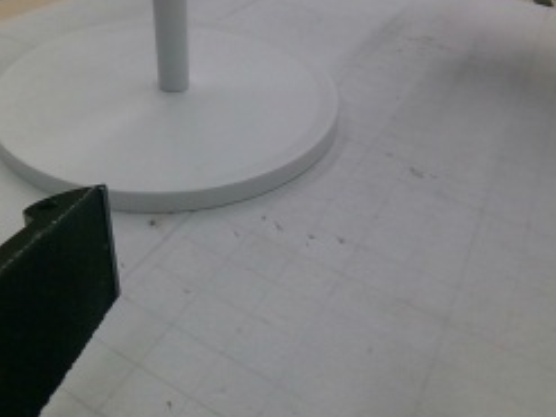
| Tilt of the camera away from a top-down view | 49° |
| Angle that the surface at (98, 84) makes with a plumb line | 90° |
